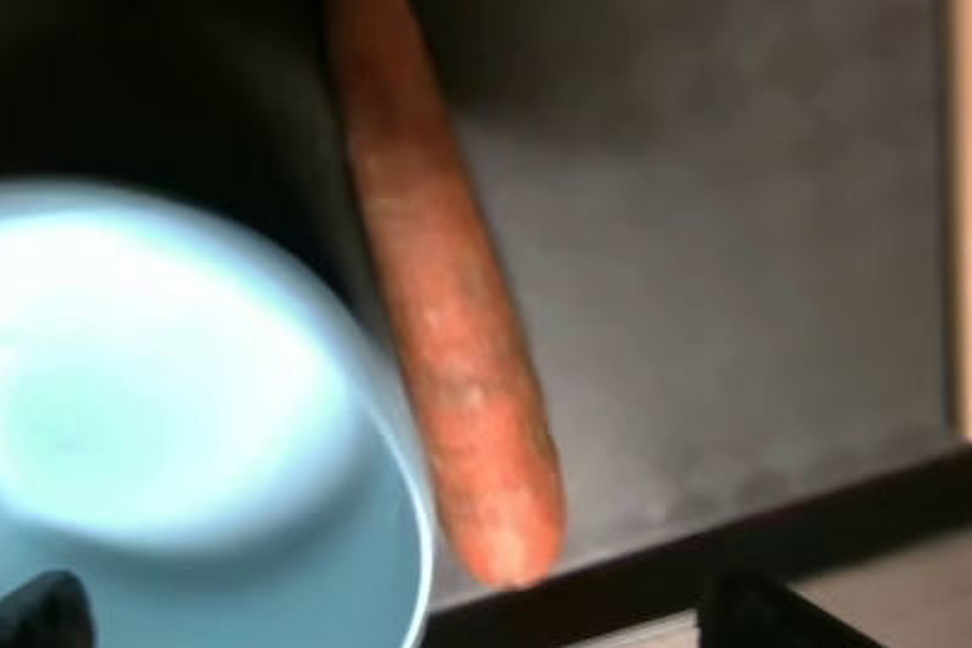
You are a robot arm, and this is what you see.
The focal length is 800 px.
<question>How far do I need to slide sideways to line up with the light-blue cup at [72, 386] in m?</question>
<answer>left by 0.069m</answer>
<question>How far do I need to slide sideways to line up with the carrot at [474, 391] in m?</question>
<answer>right by 0.016m</answer>
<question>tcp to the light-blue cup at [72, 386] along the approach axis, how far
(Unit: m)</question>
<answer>0.078m</answer>
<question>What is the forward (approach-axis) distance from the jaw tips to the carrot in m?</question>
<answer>0.060m</answer>
